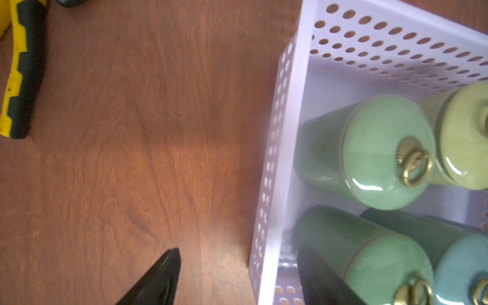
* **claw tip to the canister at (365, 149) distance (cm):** 10.4
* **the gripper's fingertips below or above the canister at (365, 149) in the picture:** below
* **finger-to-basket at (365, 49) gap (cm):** 20.0
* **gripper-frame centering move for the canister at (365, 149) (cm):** right: 8.6; up: 3.8
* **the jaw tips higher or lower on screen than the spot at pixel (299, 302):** higher
